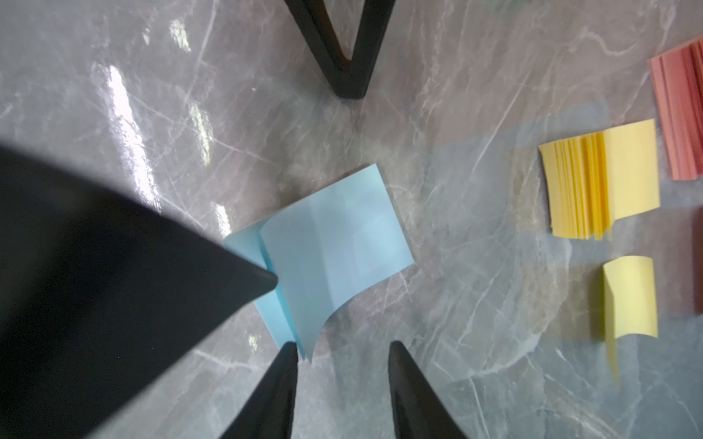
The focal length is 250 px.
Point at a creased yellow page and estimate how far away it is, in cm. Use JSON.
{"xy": [631, 141], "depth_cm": 14.8}
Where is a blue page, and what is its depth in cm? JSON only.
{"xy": [335, 244], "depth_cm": 12.0}
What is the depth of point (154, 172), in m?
0.11
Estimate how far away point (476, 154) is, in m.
0.14
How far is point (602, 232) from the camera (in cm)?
12.8
